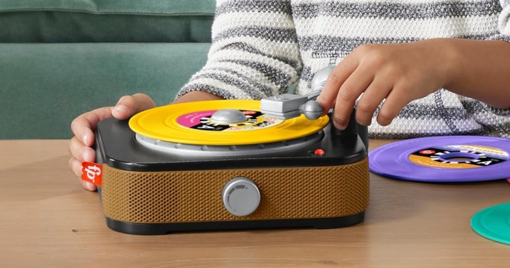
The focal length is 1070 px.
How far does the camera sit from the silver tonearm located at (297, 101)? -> 85.4 cm
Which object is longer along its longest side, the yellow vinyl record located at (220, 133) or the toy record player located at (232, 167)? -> the toy record player
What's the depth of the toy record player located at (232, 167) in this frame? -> 78.5 cm
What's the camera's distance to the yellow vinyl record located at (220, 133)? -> 83.4 cm
